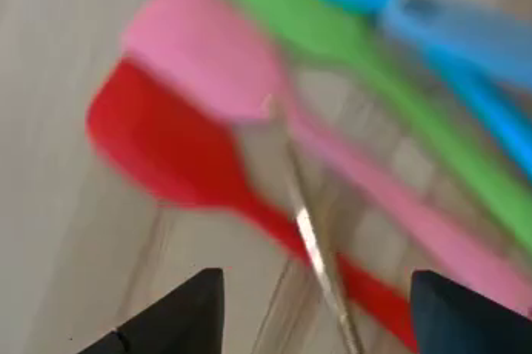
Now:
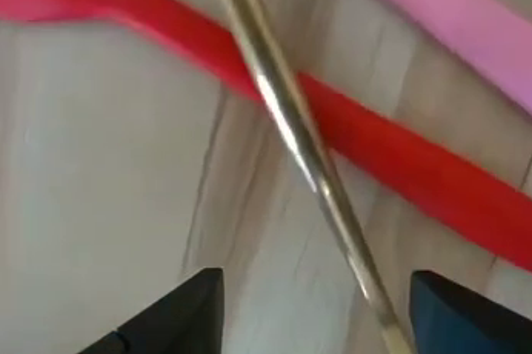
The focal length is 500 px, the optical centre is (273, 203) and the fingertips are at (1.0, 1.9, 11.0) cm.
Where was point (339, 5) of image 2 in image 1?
[363, 217]
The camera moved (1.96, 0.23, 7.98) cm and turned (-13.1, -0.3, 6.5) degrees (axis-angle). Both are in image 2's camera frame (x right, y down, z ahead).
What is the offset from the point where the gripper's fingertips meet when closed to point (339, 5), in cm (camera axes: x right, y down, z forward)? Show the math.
Same point in image 1: (363, 217)
Lens distortion: small
Without the rotation = (363, 217) rotated by (13.1, 0.3, -6.5) degrees = (362, 91)
Disparity in y = 91 − 5 = 86 px
Pixels from centre = 91 − 203 = -112 px
Depth = (focal length × move down − pixels from centre × move ahead) / disparity = (500 × 0.23 − (-112) × 7.98) / 86 = (115 − (-893.76)) / 86 = 1008.76 / 86 = 11.7 cm
Right of the camera = (x − centre x) × depth / focal length = (339 − 273) × 11.7 / 500 = 1.5 cm
Down from the camera = (y − centre y) × depth / focal length = (5 − 203) × 11.7 / 500 = -4.6 cm
Offset = (right, down, depth) − fingertips = (1.5, -4.6, 11.7) − (1.0, 1.9, 11.0) = (0.5, -6.5, 0.7) cm
Would closing now pinch that exact spot? no
